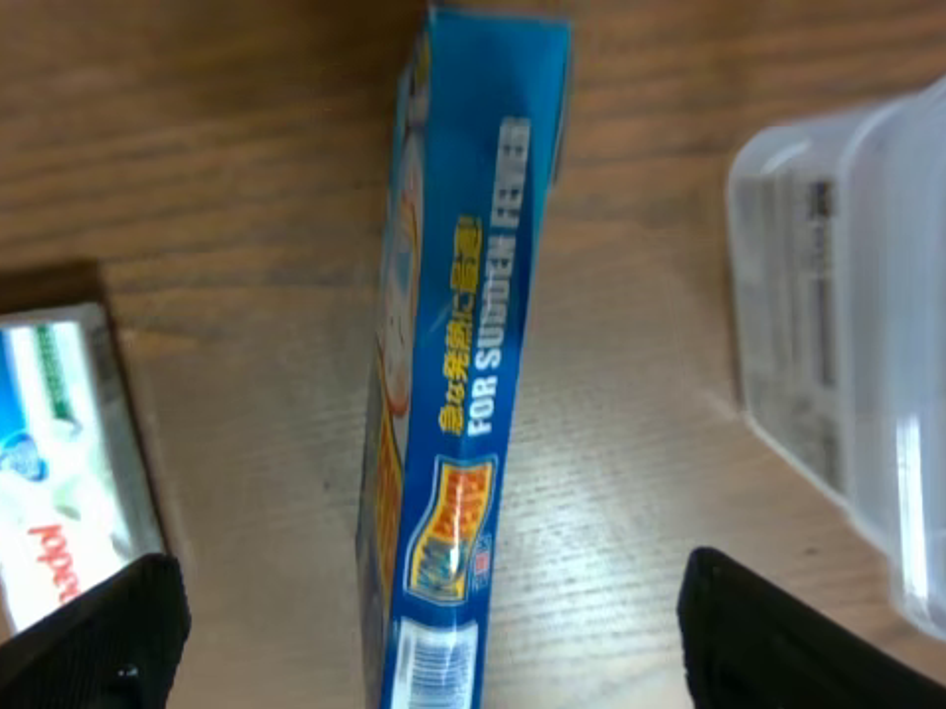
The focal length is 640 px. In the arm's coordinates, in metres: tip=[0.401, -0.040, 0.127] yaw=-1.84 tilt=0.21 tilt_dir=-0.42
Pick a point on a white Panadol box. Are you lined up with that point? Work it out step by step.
White Panadol box: at (14, 372)
Spot straight below the gripper: (407, 480)
Error right in the picture ≈ -0.121 m
Error up in the picture ≈ 0.002 m
Picture right, in the arm's axes = (cos(yaw), sin(yaw)) = (cos(-1.84), sin(-1.84)) = (-0.266, -0.964)
Picture up, in the arm's axes = (-sin(yaw), cos(yaw)) = (0.964, -0.266)
Move = error right × picture right + error up × picture up = -0.121 × (-0.266, -0.964) + 0.002 × (0.964, -0.266) = (0.034, 0.116) m
New position = tip + move = (0.401, -0.040) + (0.034, 0.116) = (0.435, 0.076) m
Length of the move = √(0.034² + 0.116²) = 0.121 m
Lined up (within 0.02 m)? 0.121 ≥ 0.02, so no
